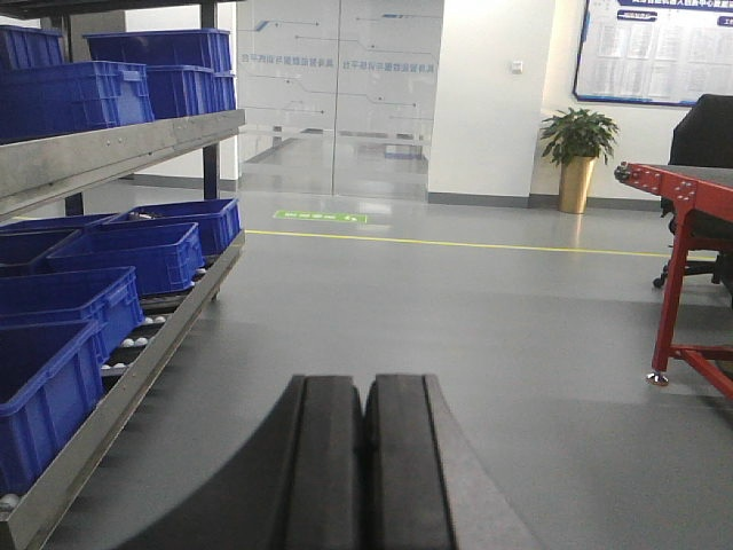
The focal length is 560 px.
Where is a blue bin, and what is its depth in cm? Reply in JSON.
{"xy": [164, 254], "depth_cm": 179.5}
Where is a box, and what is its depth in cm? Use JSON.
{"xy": [49, 366], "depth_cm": 96.9}
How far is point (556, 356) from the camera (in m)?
2.279
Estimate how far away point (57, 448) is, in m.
0.974
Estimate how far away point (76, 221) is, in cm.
230.3
